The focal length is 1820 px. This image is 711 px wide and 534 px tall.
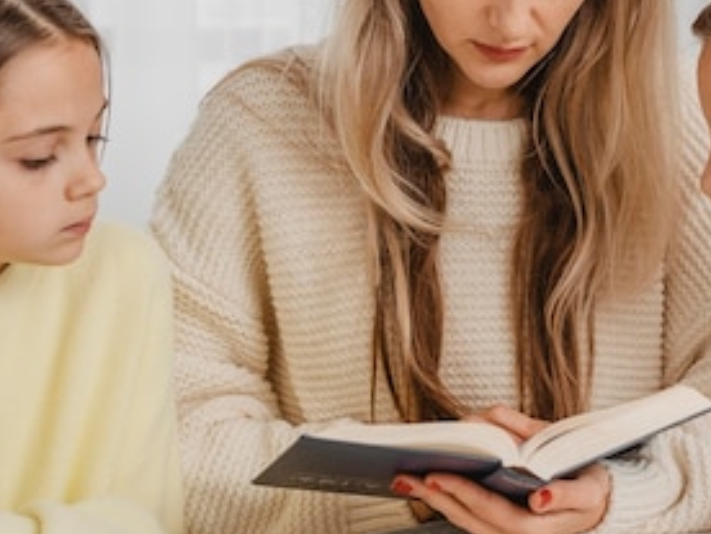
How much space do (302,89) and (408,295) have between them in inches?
9.8

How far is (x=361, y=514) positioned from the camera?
1.80 m

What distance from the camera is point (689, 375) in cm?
185

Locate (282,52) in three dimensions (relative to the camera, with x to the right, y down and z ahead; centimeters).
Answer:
(-8, -23, 198)

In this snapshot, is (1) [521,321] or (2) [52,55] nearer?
(2) [52,55]

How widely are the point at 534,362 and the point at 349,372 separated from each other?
19cm

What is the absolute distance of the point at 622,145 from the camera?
183 cm

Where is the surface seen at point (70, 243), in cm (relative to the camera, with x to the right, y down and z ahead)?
(-23, -2, 152)

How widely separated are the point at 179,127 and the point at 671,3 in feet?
5.20

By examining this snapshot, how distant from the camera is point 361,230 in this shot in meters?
1.89

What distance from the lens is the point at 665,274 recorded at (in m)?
1.91

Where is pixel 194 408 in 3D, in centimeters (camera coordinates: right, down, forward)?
(-16, 14, 179)

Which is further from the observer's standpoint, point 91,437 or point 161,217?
point 161,217

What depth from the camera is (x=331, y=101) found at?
6.20 ft

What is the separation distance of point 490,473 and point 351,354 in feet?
1.43

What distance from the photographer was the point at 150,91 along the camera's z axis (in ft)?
10.8

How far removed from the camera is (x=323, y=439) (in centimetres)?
138

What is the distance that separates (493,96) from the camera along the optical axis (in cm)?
192

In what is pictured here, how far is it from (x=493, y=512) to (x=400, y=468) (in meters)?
0.09

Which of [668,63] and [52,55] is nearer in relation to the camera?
[52,55]

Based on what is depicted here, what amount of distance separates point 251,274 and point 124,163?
1456 mm
